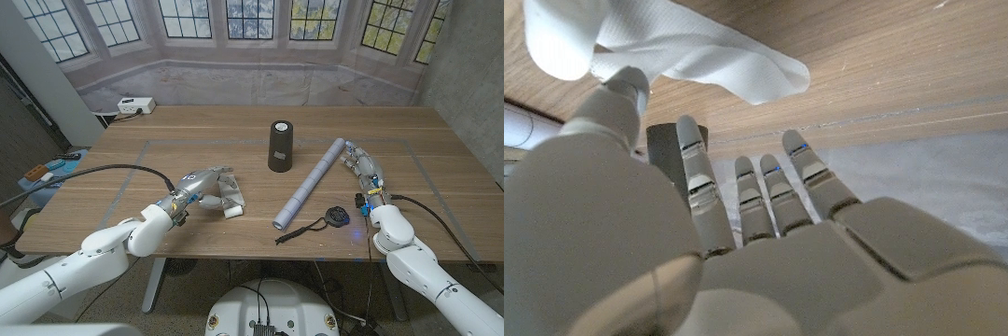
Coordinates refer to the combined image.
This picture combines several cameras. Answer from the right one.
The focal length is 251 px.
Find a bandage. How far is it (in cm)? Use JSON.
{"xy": [637, 42], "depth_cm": 13.5}
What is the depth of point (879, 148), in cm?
55.0
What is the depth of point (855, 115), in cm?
32.3
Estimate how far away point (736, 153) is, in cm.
64.4
